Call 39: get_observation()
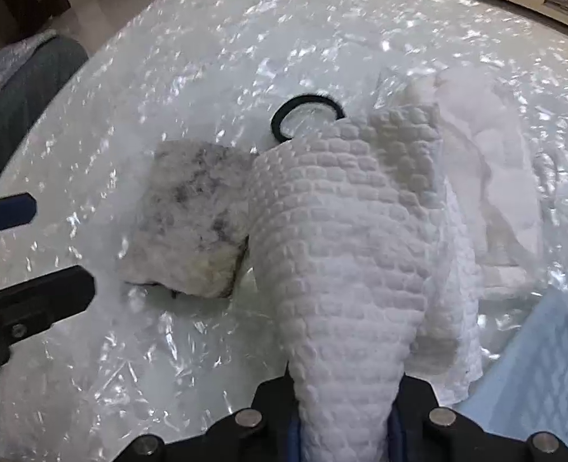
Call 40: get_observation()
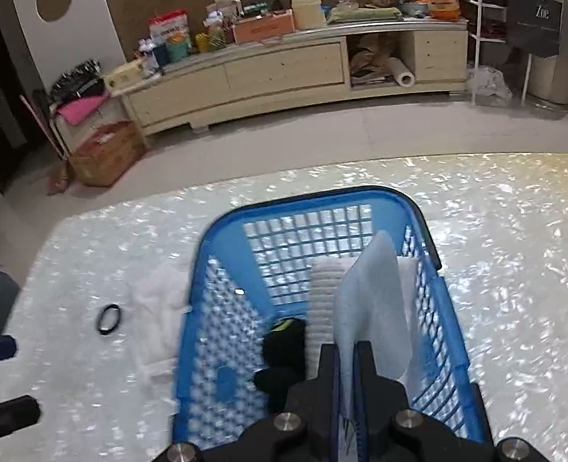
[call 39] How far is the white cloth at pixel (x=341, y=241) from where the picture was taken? Estimated at 9.2 centimeters.
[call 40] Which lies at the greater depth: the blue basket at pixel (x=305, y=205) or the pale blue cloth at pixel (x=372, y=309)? The blue basket, I'd say.
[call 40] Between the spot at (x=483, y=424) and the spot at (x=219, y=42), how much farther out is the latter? 126.9 centimeters.
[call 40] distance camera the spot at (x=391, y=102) It's about 157.7 centimeters away.
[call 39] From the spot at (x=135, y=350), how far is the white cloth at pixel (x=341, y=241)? It comes to 14.2 centimeters.
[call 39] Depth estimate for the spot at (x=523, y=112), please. It's about 19.9 centimeters away.
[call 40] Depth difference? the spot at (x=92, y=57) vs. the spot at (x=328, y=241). It's 140.0 centimeters farther away.
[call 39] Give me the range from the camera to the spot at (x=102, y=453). Approximately 14.7 centimeters.
